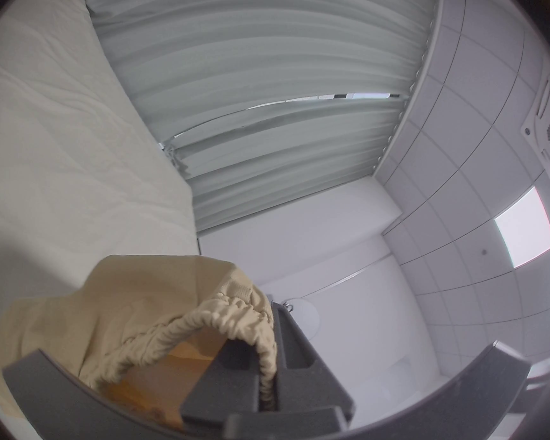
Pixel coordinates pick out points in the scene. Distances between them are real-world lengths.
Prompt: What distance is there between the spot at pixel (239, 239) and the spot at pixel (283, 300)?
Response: 1.11 m

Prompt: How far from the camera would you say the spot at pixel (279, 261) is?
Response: 2.05 m

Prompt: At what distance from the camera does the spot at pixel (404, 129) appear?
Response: 1.62 m

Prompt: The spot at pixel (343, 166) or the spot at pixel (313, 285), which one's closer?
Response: the spot at pixel (343, 166)

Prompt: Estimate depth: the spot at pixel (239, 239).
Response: 2.10 m

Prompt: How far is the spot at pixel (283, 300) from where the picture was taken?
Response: 2.29 m

